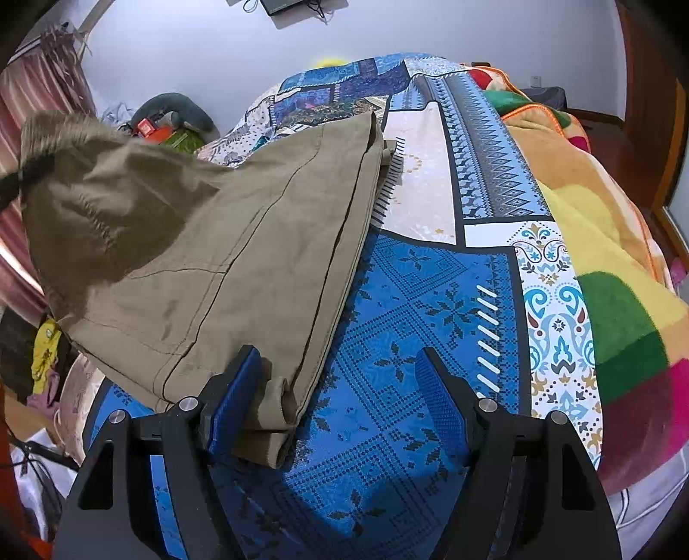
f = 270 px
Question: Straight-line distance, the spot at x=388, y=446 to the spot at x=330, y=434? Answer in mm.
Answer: 25 mm.

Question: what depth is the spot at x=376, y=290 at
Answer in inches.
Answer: 6.3 in.

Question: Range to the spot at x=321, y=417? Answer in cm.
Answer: 10.6 cm.

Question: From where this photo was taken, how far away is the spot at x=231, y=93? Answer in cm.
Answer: 126.5 cm.

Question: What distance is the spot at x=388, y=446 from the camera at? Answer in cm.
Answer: 9.4 cm.

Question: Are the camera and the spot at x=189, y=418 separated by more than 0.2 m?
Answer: No.

